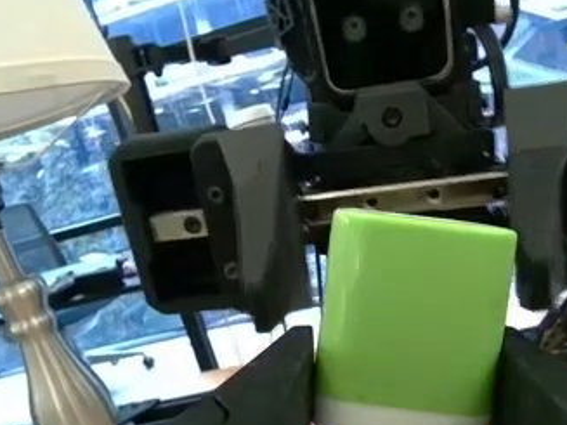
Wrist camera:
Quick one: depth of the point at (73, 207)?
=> 329.7 cm
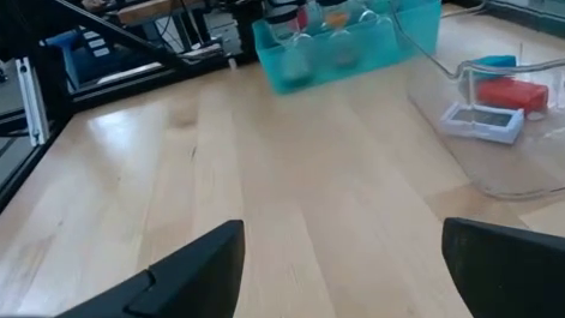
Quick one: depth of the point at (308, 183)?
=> 35.6 cm
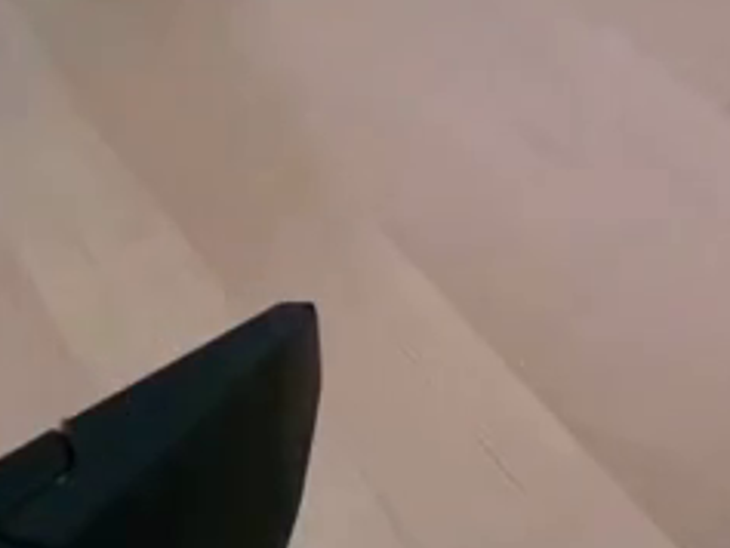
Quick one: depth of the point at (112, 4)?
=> 39.1 cm
